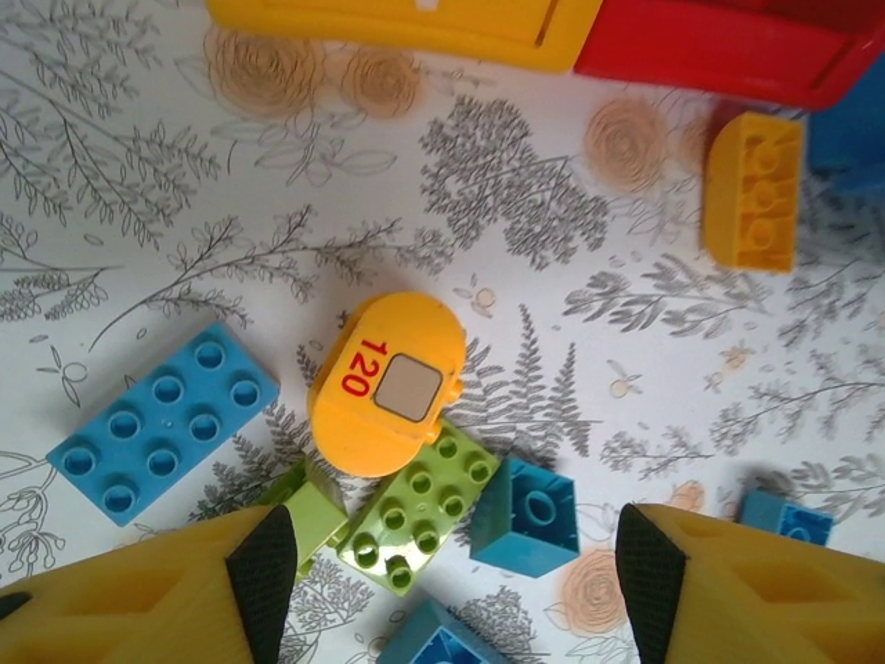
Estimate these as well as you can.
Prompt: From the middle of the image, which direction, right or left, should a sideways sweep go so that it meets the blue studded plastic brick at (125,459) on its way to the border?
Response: left

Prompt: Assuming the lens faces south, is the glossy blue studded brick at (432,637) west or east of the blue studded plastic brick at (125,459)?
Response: west

